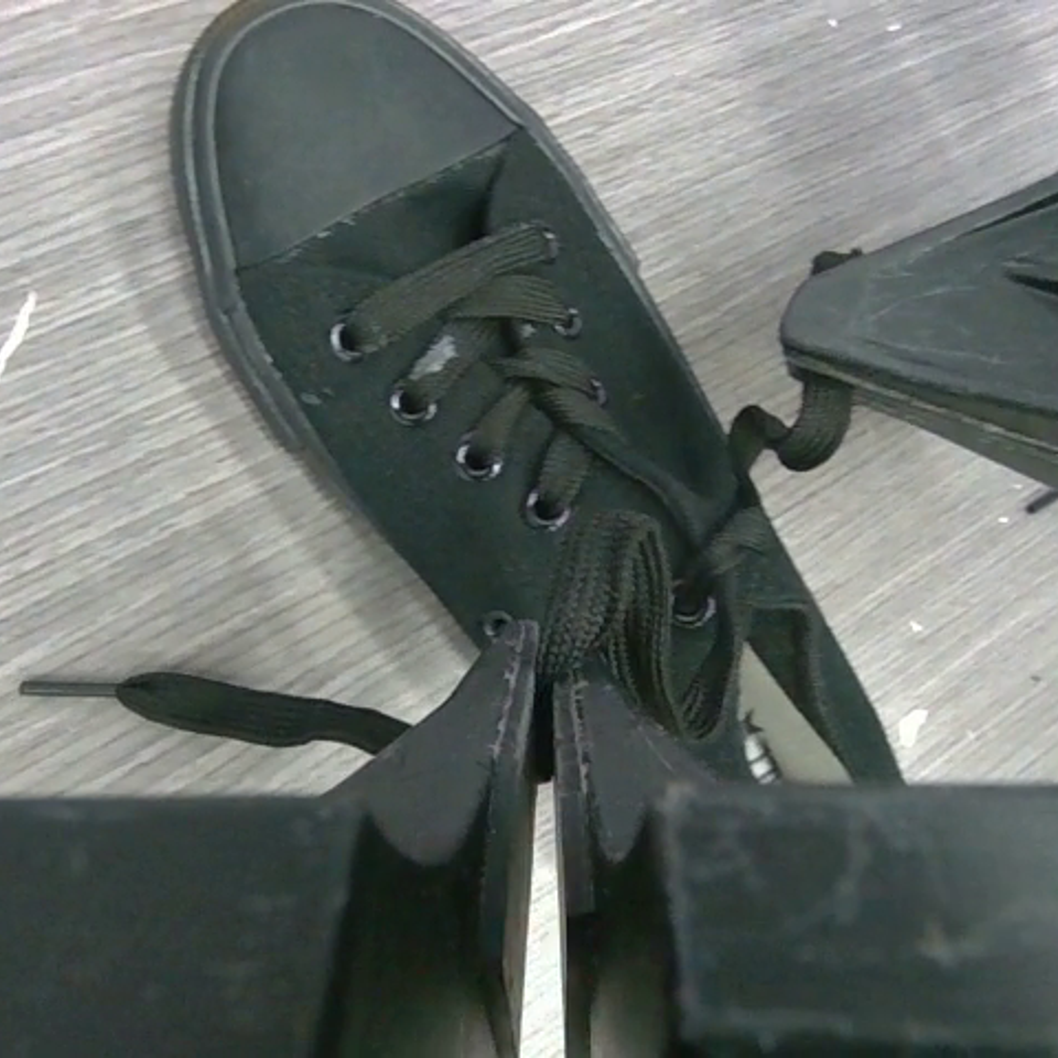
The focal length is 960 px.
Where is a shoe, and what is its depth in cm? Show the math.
Position in the image: (450, 347)
Opposite edges: (179, 87), (865, 697)
Span in pixels = √((865 - 179)² + (697 - 87)²) = 918 px
Physical span ≈ 18.9 cm
Distance from the camera = focal length × physical span / span in pixels = 960 × 18.9 / 918 = 19.8 cm
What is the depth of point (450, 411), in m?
0.185
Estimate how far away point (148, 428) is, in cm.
20.8
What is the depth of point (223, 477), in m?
0.212
